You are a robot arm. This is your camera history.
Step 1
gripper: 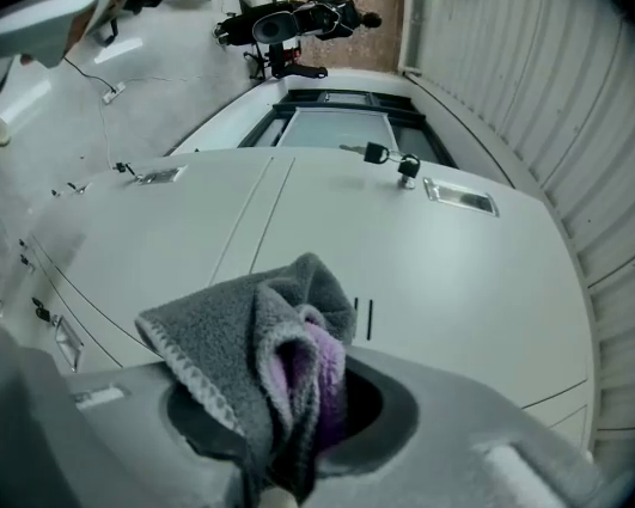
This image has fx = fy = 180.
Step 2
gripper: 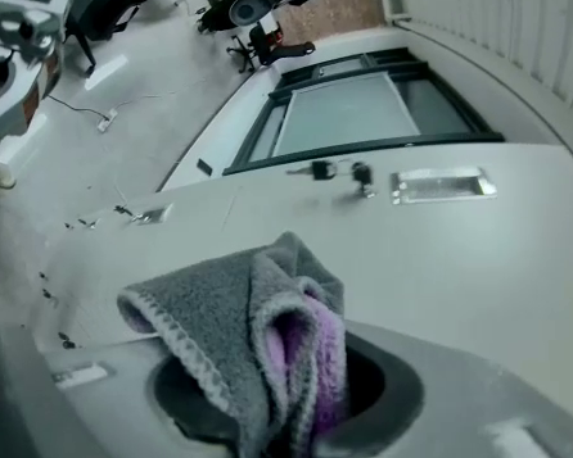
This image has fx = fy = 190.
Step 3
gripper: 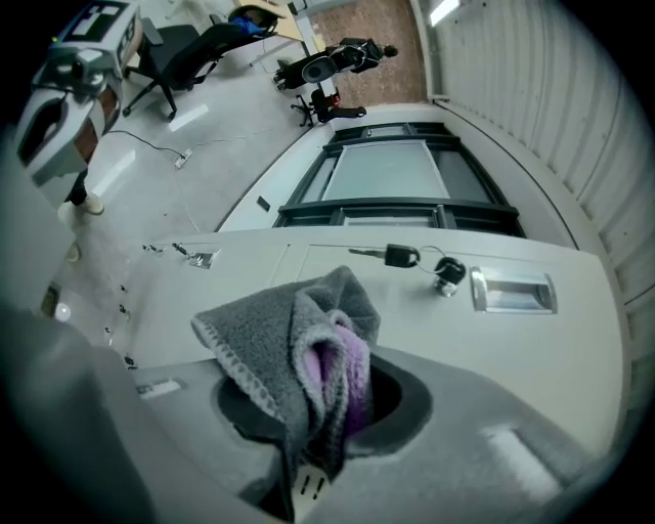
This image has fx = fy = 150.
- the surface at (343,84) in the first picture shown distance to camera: 2466 millimetres.
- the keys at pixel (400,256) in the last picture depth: 104 millimetres.
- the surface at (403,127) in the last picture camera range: 2233 millimetres.
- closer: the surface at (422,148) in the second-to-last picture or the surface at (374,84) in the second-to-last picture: The surface at (422,148) in the second-to-last picture.
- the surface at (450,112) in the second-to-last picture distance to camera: 1313 millimetres.
